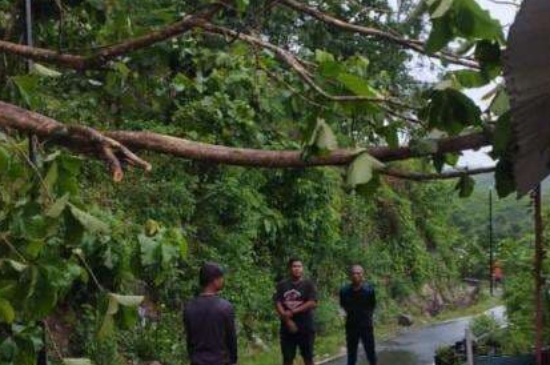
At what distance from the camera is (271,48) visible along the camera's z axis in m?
6.25

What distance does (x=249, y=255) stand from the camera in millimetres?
16770

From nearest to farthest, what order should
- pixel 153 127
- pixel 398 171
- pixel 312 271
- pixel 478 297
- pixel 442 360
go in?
pixel 398 171 → pixel 442 360 → pixel 153 127 → pixel 312 271 → pixel 478 297

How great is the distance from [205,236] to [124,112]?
8.37 ft

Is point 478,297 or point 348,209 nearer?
point 348,209

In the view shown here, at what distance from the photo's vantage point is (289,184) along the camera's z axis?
1834cm

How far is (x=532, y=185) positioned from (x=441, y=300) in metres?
25.2

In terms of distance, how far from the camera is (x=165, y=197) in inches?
578

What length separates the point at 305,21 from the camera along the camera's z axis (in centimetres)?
2125

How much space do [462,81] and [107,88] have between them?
332cm

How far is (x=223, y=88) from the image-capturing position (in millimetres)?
13335

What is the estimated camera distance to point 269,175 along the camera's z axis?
18.4m

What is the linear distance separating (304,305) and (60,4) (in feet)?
18.7

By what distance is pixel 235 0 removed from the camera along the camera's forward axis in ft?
19.4

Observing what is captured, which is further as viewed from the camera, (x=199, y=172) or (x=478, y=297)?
(x=478, y=297)

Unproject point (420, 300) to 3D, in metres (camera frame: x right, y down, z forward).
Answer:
(4.45, 3.62, 28.12)

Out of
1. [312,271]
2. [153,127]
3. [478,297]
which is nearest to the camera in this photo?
[153,127]

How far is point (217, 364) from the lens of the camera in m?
7.98

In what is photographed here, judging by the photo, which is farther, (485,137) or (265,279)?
(265,279)

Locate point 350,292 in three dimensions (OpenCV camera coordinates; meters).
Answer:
(0.95, 1.37, 11.46)

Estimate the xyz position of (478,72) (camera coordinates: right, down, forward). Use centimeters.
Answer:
(108, -58, 483)

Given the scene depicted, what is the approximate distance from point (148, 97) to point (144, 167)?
16.0 ft

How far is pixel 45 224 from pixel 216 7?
1647 mm
